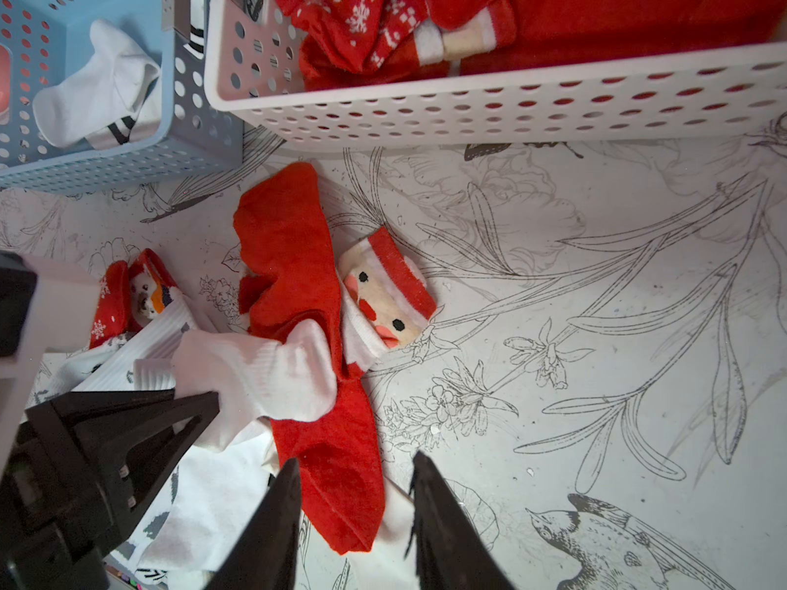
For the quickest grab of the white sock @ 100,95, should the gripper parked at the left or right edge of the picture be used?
left
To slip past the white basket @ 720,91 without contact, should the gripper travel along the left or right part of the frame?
left
